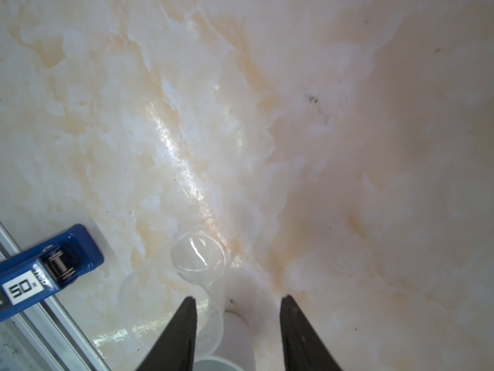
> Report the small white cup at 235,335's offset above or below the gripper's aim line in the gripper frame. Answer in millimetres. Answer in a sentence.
For the arm to point straight at the small white cup at 235,335, its up/down shift in the gripper frame is 47 millimetres down.
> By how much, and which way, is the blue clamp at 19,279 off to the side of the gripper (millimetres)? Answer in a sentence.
The off-center distance of the blue clamp at 19,279 from the gripper centerline is 124 millimetres left.
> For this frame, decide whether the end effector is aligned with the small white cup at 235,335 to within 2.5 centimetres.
no
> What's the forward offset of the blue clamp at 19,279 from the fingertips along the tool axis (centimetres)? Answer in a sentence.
Projected onto the approach axis, the distance from the fingertips to the blue clamp at 19,279 comes to 2.6 centimetres.
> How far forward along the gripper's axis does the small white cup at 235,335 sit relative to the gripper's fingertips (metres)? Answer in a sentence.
The fingertips would come level with the small white cup at 235,335 after a forward move of 0.016 metres.
